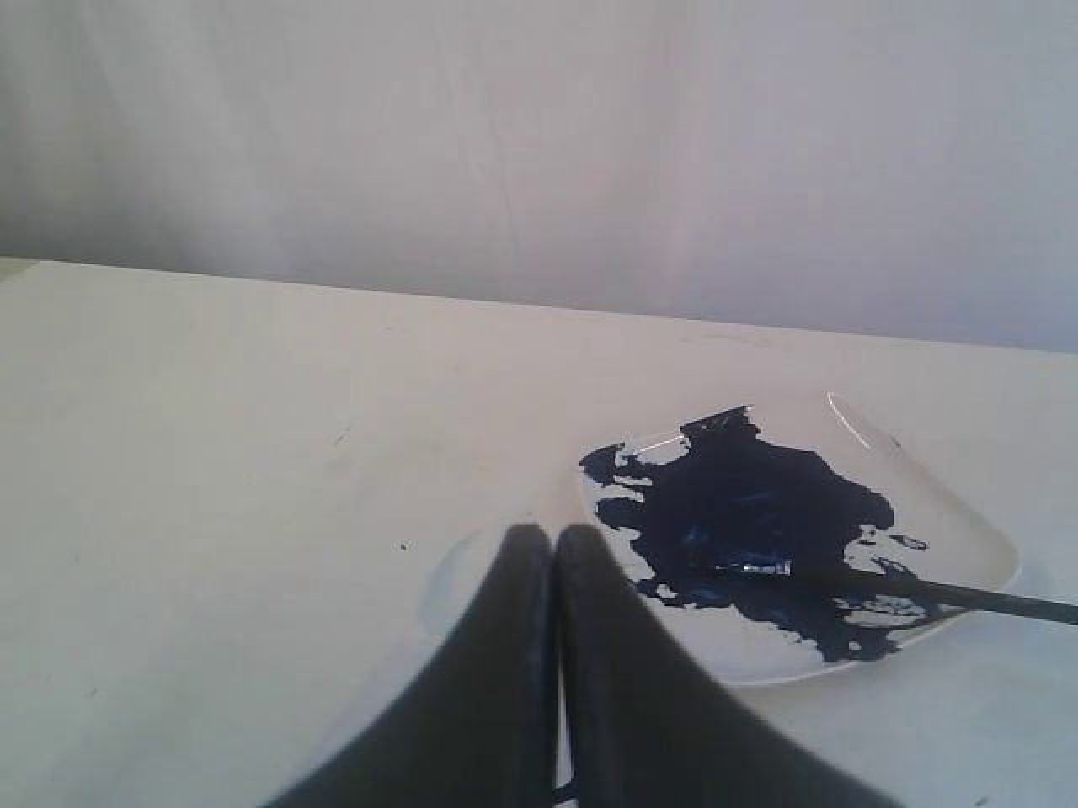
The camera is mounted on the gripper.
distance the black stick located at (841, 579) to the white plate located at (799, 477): 102 mm
